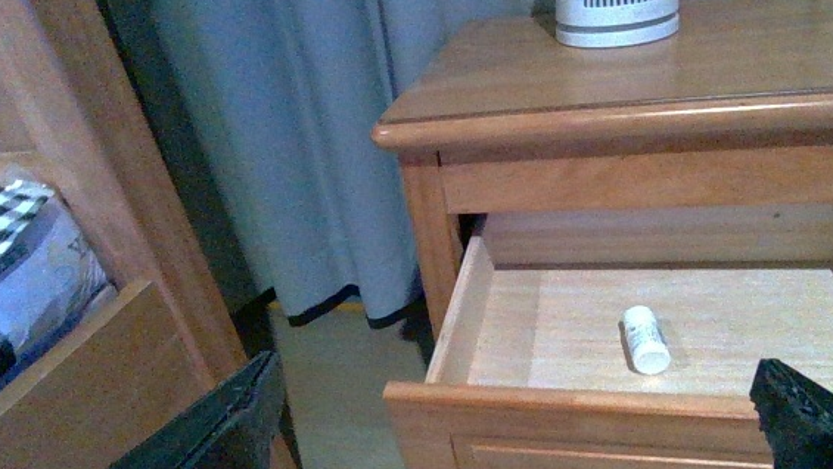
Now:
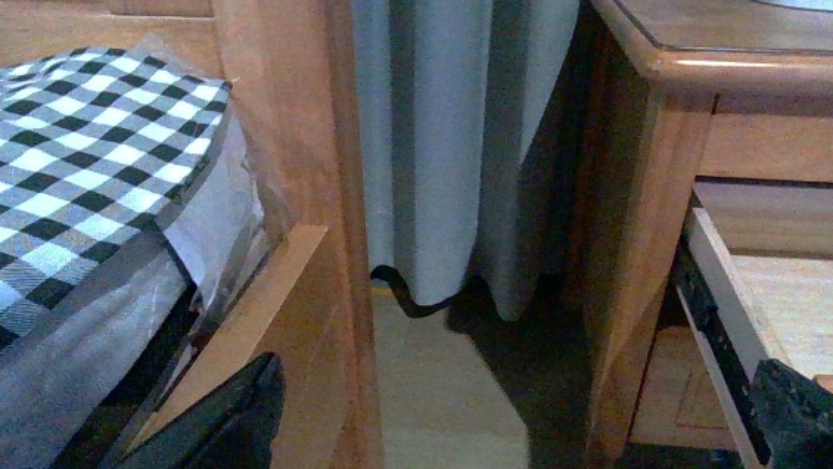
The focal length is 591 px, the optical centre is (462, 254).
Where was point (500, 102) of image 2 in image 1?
hidden
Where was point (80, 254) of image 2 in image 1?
hidden
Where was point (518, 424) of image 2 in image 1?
out of view
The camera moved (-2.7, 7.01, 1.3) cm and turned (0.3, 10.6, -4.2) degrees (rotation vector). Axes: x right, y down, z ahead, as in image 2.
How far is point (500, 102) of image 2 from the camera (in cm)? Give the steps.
Match in image 1: hidden, so can't triangulate
Depth by eye: about 78.7 cm
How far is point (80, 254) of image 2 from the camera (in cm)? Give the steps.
Match in image 1: hidden, so can't triangulate
Depth by eye: about 20.6 cm
